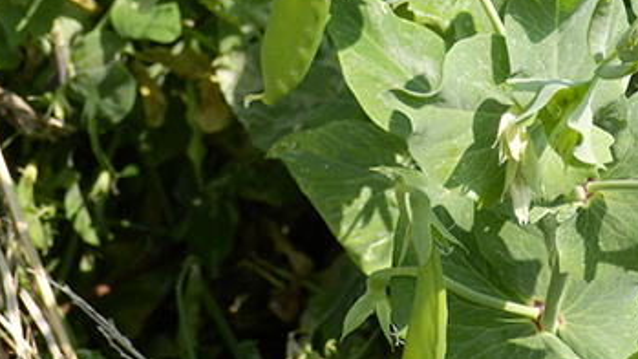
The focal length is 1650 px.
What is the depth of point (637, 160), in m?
0.419
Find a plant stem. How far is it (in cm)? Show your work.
Pixel: (465, 293)
Edges: (373, 273), (540, 314)
Size in pixels = sqrt((540 - 373)^2 + (314 - 273)^2) = 172 px
Physical size ≈ 4.5 cm
Distance = focal length * physical size / size in pixels = 1650 * 4.5 / 172 = 43.2 cm
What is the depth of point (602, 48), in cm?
41.0
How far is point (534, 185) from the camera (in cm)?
38.8
